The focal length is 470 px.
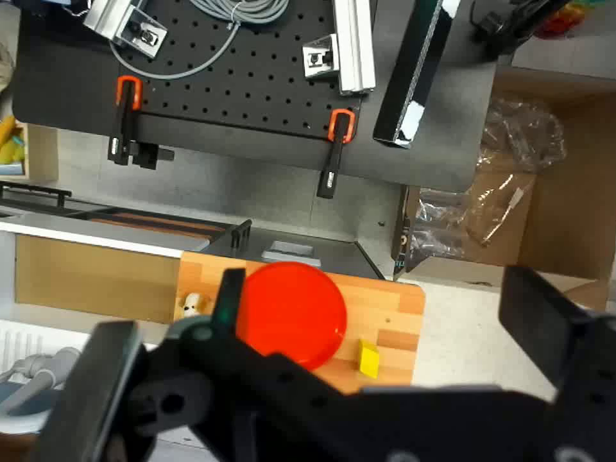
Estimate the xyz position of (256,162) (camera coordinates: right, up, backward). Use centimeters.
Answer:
(-14.2, 19.0, -130.3)

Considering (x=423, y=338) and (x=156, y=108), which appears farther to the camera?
(x=423, y=338)

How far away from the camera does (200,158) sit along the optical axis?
1.307m

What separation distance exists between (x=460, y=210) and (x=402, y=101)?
75.9cm

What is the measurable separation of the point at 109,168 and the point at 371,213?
74.9 centimetres

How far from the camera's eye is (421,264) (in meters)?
1.036

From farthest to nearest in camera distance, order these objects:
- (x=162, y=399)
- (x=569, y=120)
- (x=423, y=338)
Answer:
(x=423, y=338)
(x=569, y=120)
(x=162, y=399)

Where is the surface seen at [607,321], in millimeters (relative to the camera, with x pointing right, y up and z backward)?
(76, -23, -121)

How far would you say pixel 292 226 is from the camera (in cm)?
131.7

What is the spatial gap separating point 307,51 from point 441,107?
178mm

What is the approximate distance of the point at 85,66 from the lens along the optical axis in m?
0.608

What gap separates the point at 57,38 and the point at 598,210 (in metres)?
1.041

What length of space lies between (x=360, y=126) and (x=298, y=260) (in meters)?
0.283

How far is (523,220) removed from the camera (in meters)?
1.288

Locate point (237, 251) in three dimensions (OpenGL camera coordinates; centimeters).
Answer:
(-12.4, -3.6, -81.8)

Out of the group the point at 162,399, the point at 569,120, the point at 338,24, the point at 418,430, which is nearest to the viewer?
the point at 418,430

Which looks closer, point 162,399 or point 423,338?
point 162,399

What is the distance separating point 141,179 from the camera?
4.329 ft

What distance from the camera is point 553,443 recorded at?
7.2 centimetres

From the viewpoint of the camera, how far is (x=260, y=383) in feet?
0.290

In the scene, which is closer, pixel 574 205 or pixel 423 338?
pixel 574 205

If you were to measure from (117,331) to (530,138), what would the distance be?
129.2 cm

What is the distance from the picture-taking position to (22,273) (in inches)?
34.01
